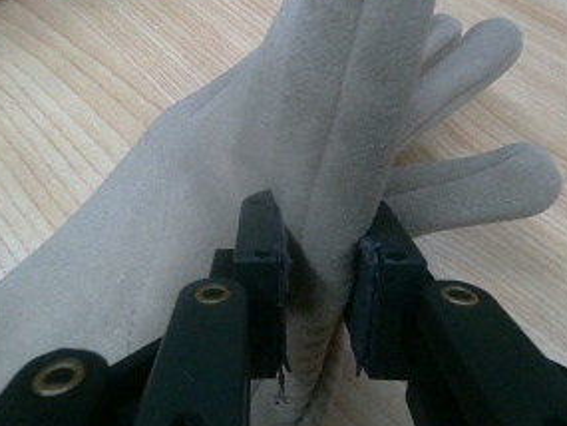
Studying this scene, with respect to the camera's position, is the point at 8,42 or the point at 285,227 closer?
the point at 285,227

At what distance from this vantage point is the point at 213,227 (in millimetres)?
116

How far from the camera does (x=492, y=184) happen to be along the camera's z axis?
3.61 inches

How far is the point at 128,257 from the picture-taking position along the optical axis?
11.6cm

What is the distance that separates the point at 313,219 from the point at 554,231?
0.312 ft

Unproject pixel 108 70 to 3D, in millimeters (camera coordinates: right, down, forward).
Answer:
(-69, -56, 167)

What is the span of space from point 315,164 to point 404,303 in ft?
0.095

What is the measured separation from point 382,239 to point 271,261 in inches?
0.86

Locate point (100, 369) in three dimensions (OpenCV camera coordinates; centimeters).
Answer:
(-2.5, 2.1, 5.7)

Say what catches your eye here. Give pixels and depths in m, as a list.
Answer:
- glove (345, 120): 0.073 m

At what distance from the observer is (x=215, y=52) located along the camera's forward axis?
0.171 meters

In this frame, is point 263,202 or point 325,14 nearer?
point 325,14

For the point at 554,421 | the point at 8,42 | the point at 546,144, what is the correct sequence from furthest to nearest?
the point at 8,42 → the point at 546,144 → the point at 554,421

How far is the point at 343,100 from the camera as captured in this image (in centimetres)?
7.2

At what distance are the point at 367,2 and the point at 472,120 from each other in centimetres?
10.7

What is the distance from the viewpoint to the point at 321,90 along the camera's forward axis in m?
0.073

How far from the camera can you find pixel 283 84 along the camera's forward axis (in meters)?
0.076

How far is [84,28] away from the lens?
178 mm
